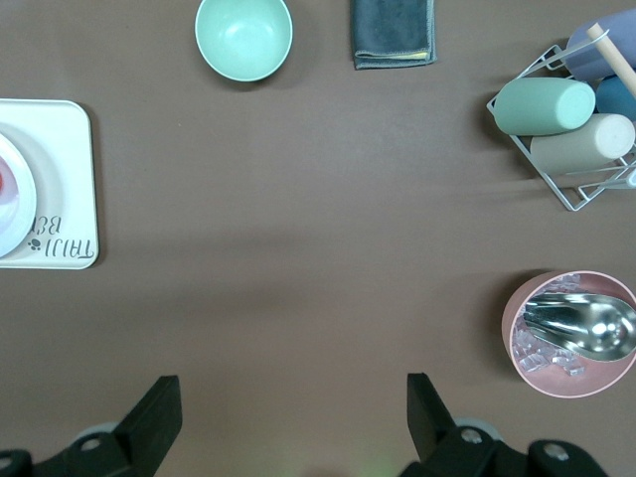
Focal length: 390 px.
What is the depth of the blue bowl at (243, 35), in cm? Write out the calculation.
True size ≈ 13.3 cm
Opposite edges: (197, 40), (291, 40)
Size in pixels = 291 - 197 = 94 px
Depth = focal length * true size / size in pixels = 390 * 13.3 / 94 = 55.2 cm
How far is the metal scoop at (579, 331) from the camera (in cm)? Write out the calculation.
True size ≈ 9.5 cm
Opposite edges: (579, 293), (579, 354)
Size in pixels = 354 - 293 = 61 px
Depth = focal length * true size / size in pixels = 390 * 9.5 / 61 = 60.7 cm
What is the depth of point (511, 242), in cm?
62.8
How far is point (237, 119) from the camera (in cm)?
59.7
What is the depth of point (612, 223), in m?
0.623
